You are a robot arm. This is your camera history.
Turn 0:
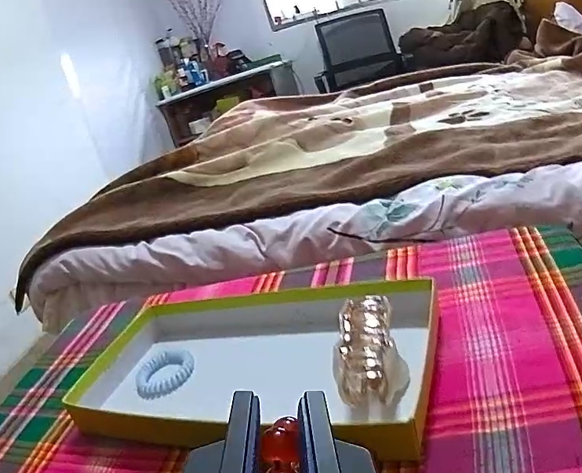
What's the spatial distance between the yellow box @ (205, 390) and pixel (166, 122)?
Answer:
262.2 cm.
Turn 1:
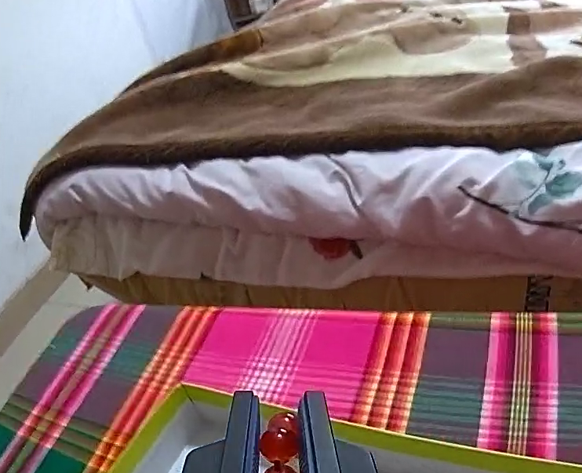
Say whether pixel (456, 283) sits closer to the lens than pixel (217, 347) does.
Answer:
No.
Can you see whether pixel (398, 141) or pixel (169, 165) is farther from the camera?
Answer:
Pixel (169, 165).
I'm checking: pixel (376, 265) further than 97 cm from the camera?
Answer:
No.
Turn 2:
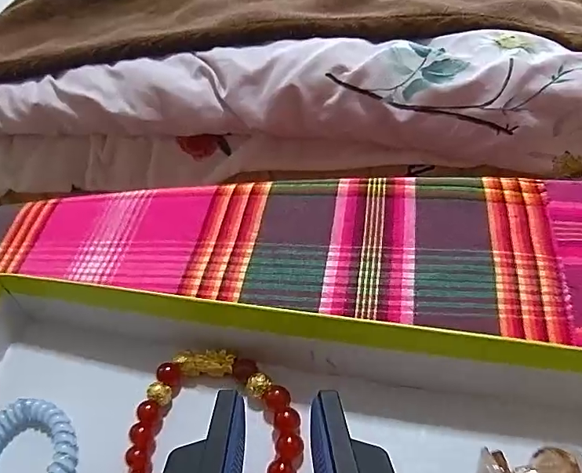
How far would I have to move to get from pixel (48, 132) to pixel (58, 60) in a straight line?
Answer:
10.2 cm.
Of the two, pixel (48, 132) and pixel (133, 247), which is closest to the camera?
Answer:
Pixel (133, 247).
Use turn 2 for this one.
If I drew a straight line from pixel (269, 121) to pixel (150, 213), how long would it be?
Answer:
25.8 cm.
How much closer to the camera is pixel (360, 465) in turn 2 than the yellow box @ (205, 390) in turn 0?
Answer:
27.4 cm.
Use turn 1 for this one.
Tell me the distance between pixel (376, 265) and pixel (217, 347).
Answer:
29.7 cm.
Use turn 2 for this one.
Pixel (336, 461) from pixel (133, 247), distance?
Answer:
18.7 cm.
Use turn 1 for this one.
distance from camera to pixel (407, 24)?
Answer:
90.1 cm.
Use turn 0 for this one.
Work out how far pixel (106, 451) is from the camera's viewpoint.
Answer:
32.3 cm.
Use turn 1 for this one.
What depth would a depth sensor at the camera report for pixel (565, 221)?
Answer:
43.2 cm.
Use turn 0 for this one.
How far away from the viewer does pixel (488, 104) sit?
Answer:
120.1 cm.
